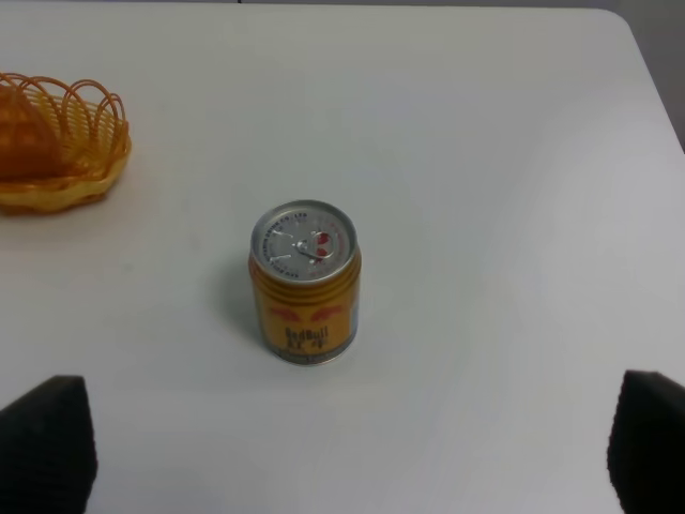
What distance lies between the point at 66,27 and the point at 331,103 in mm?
277

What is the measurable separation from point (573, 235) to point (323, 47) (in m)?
0.301

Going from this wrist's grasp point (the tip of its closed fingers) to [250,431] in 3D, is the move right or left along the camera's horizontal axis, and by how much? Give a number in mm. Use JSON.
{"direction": "left", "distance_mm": 57}

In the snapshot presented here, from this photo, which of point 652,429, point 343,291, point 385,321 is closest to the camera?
point 652,429

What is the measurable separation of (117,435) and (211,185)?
0.206 meters

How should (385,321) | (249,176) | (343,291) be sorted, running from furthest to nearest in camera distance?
(249,176) → (385,321) → (343,291)

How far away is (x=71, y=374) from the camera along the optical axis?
40.2 centimetres

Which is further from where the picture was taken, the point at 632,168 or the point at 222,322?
the point at 632,168

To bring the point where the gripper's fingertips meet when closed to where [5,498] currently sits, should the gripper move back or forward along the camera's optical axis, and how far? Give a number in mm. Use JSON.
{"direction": "back", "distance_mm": 31}

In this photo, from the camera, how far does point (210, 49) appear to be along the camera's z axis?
24.44 inches

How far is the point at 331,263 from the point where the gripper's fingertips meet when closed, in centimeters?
23.4

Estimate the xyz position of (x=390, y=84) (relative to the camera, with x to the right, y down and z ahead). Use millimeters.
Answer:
(41, -158, 596)

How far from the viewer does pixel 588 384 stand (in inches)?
15.93

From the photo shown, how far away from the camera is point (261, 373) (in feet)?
1.329

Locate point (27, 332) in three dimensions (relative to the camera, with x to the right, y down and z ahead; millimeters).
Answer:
(-203, 48, 420)

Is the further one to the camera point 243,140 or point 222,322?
point 243,140

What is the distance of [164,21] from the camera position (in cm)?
64.7

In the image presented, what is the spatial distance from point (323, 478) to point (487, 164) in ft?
0.949

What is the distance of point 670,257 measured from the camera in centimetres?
47.2

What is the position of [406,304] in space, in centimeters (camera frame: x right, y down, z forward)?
(4.2, 3.2, 44.1)

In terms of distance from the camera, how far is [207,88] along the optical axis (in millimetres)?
584

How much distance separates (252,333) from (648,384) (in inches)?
13.08

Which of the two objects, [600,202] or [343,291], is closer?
[343,291]

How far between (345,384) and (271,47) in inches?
14.38

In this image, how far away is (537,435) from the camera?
383mm

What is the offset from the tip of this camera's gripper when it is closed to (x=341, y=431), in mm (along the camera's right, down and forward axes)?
(-4, 71, 262)

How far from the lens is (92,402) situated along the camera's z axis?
0.392m
